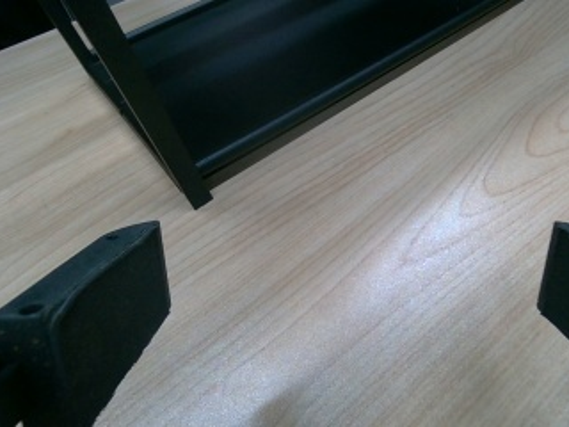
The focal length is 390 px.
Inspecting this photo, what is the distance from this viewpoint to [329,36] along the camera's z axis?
227 millimetres

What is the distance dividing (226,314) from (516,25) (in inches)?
8.63

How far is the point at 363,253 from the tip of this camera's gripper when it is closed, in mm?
18

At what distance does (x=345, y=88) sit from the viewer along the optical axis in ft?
0.616

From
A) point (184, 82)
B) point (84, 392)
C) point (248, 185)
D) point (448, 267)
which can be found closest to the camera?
point (84, 392)

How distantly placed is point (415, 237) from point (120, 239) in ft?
0.294

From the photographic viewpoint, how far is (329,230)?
5.43 inches

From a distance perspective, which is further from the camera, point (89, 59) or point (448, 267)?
point (89, 59)

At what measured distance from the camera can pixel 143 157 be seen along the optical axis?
0.200 m

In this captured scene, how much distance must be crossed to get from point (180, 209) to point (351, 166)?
73 millimetres

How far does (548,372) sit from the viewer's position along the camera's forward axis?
9.0cm

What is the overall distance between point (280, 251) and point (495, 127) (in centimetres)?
10.3

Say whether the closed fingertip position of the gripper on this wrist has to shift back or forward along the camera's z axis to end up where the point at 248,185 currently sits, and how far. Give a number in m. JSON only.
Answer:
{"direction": "forward", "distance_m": 0.052}

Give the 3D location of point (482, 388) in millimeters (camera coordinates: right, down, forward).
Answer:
(49, 43, 91)

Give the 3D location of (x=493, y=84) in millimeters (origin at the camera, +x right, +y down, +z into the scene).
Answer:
(99, -61, 175)

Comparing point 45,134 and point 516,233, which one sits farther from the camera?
point 45,134

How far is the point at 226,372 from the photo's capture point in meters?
0.111

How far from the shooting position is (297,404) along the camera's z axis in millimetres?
100

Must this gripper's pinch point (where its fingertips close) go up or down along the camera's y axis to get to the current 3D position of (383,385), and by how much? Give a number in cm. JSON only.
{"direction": "down", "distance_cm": 3.7}

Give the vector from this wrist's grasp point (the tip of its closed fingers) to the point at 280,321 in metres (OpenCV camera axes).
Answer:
(-0.019, 0.025, 0.006)

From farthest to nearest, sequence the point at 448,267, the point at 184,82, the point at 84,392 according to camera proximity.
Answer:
the point at 184,82, the point at 448,267, the point at 84,392

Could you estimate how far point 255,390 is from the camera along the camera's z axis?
0.106m

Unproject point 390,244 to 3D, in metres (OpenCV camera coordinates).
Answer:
(0.036, 0.010, 0.127)

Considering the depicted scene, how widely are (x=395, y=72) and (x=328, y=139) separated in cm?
6.3

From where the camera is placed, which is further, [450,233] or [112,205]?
[112,205]

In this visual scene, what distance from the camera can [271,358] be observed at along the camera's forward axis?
0.363 ft

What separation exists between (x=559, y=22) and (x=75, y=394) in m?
0.265
